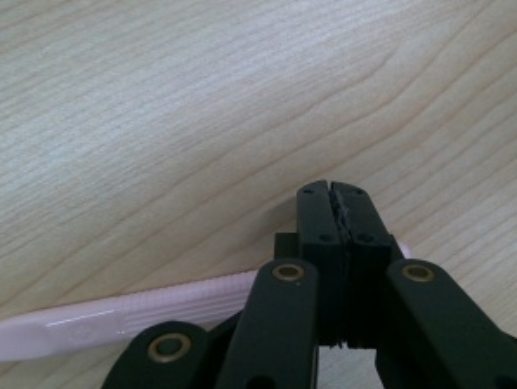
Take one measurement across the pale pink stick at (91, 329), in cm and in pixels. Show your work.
Physical size ≈ 1.2 cm
Endpoints: (87, 303), (95, 346)
Apparent size = √((95 − 87)² + (346 − 303)²) = 44 px
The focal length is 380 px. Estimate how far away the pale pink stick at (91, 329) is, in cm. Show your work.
Distance = focal length × physical size / apparent size = 380 × 1.2 / 44 = 10.4 cm
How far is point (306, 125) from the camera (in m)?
0.109
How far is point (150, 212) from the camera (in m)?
0.103
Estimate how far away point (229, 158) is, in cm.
10.6
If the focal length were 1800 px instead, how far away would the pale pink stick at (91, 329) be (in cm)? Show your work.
Distance = focal length × physical size / apparent size = 1800 × 1.2 / 44 = 49.1 cm
